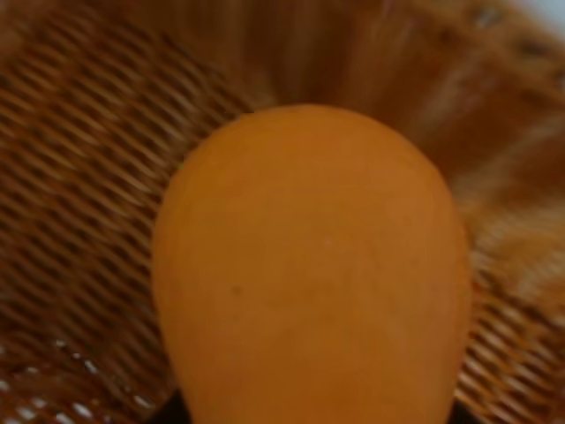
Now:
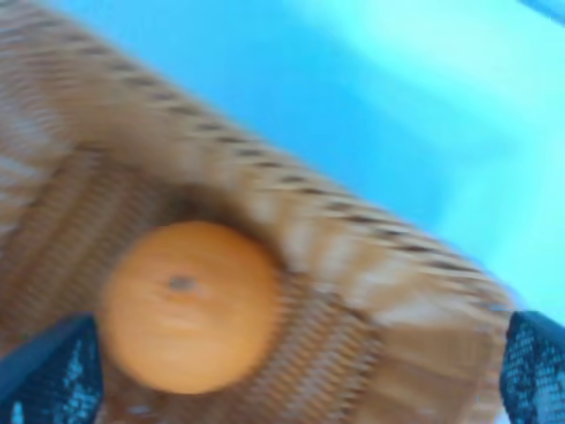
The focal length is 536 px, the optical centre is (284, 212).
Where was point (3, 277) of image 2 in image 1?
out of view
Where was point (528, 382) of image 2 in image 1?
out of view
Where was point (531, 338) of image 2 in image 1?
out of view
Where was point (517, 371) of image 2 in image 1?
out of view
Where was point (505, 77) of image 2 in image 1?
out of view
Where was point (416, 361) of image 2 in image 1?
out of view
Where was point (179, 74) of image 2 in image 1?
out of view
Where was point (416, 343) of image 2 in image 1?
out of view
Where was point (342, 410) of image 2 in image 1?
out of view
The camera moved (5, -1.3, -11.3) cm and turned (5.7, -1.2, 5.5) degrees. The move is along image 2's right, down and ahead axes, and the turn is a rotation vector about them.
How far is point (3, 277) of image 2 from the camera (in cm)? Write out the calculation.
In image 1: out of view, so can't triangulate
Depth by eye ≈ 32.2 cm
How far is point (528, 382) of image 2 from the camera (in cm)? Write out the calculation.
In image 1: out of view, so can't triangulate
Depth by eye ≈ 10.8 cm
